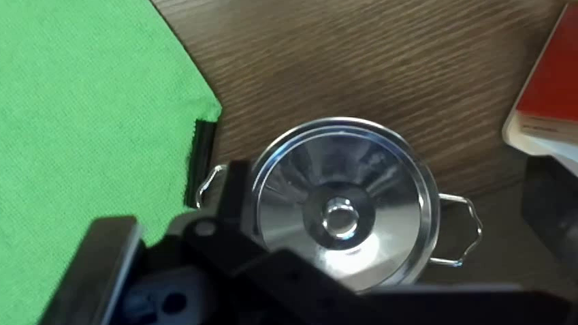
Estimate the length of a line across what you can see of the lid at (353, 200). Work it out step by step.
Actual size ≈ 10.2 cm
Edges: (260, 155), (436, 241)
Size in pixels = √((436 - 260)² + (241 - 155)²) = 196 px
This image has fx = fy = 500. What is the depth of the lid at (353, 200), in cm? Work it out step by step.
Depth = focal length × actual size / size in pixels = 500 × 10.2 / 196 = 26.0 cm
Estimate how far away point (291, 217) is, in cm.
26.5
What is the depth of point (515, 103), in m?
0.274
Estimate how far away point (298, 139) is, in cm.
25.4
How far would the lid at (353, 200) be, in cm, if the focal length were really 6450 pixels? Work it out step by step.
Depth = focal length × actual size / size in pixels = 6450 × 10.2 / 196 = 335.7 cm
